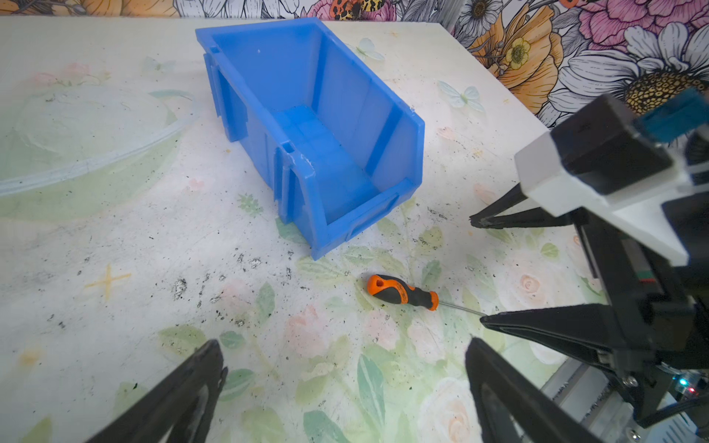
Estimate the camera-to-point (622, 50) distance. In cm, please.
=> 48.2 cm from the camera.
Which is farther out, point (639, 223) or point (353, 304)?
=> That would be point (353, 304).
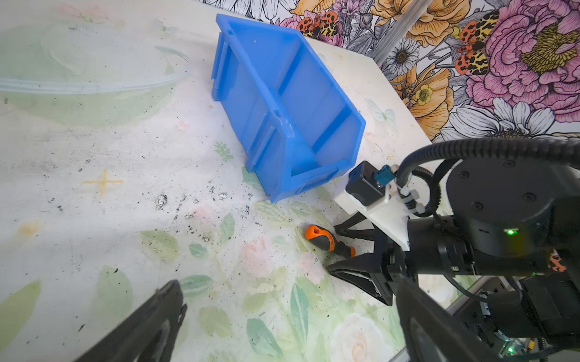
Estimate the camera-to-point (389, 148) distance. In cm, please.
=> 54.5 cm from the camera.
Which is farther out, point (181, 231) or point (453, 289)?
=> That would be point (453, 289).
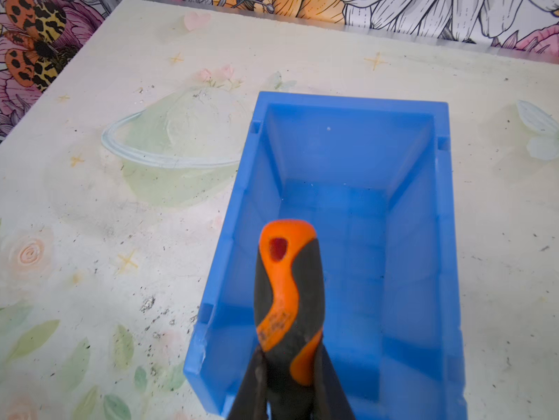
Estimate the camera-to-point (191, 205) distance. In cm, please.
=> 30.7 cm from the camera.
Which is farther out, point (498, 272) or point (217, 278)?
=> That would be point (498, 272).
